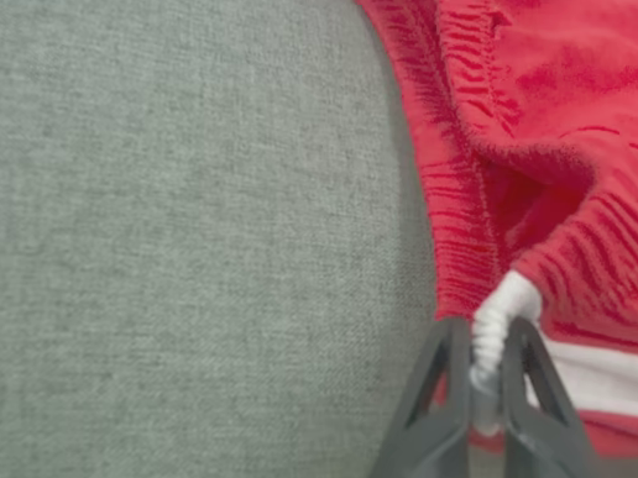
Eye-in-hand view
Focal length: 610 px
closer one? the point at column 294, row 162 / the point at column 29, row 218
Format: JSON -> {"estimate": "point at column 29, row 218"}
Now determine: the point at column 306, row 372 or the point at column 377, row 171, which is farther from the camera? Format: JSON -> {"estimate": "point at column 377, row 171"}
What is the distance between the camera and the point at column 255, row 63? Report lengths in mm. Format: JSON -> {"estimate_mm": 177}
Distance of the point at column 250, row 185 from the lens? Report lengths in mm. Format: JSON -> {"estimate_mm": 156}
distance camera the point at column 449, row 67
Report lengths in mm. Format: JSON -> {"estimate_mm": 169}
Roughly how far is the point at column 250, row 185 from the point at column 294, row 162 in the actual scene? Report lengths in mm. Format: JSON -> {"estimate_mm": 14}
